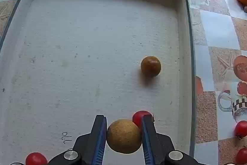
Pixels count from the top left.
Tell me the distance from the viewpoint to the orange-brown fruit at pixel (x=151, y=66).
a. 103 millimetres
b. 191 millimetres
b.
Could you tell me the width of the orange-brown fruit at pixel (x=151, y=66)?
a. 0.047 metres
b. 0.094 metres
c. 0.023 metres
c.
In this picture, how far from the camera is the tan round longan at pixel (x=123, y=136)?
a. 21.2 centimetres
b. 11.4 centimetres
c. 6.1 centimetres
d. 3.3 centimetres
b.
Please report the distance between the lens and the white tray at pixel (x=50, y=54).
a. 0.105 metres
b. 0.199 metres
b.
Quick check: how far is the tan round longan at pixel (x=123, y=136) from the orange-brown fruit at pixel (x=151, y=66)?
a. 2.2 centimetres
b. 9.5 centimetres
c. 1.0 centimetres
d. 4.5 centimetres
b.
